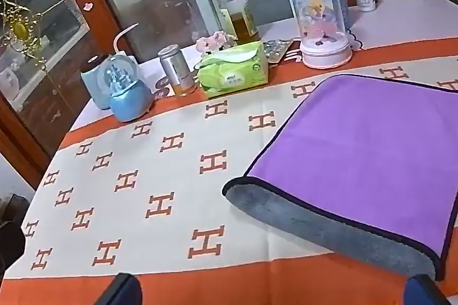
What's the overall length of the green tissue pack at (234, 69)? 0.144 m.
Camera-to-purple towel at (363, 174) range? 0.421 m.
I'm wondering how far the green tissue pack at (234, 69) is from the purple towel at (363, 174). 0.341 m.
